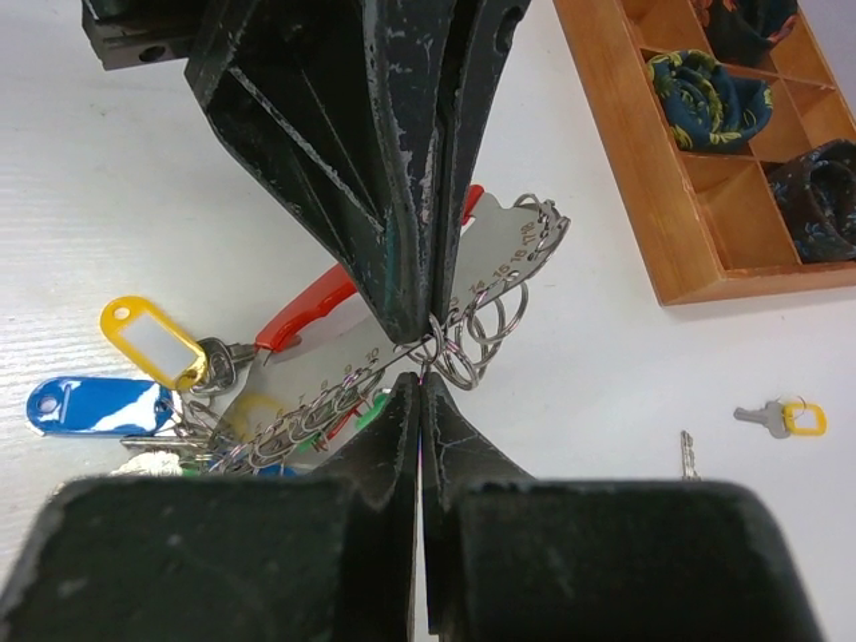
(1) By how much, and which way, is the yellow tag @ (135, 327) off to the side of the gripper (inches)? Round it. Digits only. Positive means left.
Solution: 5
(2) How far must I push the gripper forward so the fingertips line up with the yellow tag @ (135, 327) (inches)? Round it. Digits only.
Solution: 2
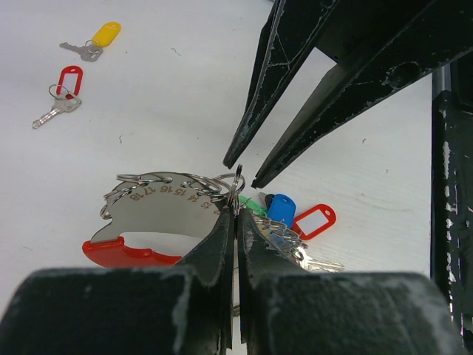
(3) By how much, and which way, is the red tag @ (319, 218) off to the side of the gripper (inches)? Round it. Digits only. Count left as positive.
Solution: -3
(4) How far must I push the gripper forward so the fingertips line up with the yellow tag @ (109, 31) (inches)? Round it. Digits only.
Solution: 11
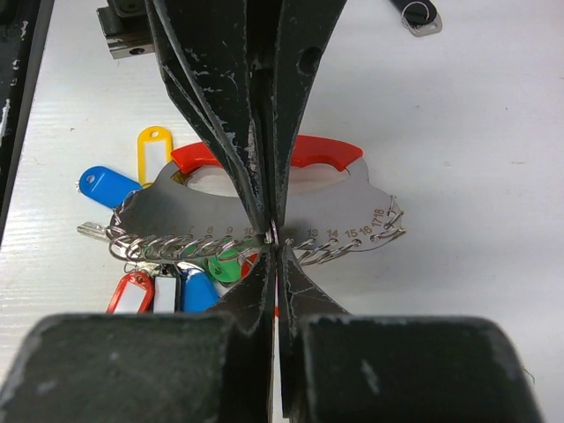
(5) By how much, and which way, is the yellow tag @ (155, 140) off to the side of the gripper (inches)? Round it. Digits only. Count left as positive.
Solution: 3
(6) How far must I push the gripper forward so the fingertips line up with the blue tag @ (100, 184) (inches)? Round it. Digits only.
Solution: 3
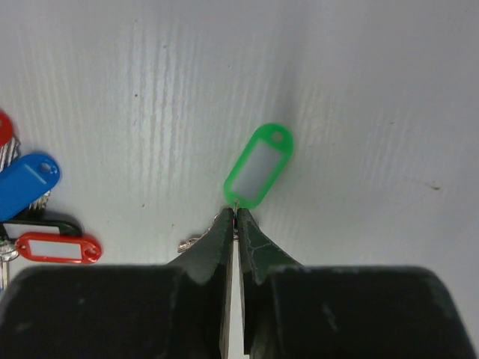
(7) By how much, and which way, is the blue tag @ (34, 173) off to the side of the gripper (inches)? Round it. Digits only. Use signs: + is left.
Solution: 4
(8) How far must I push the gripper forward so the fingertips line up with the green tag @ (266, 153) (inches)? Round it. Digits only.
Solution: 1
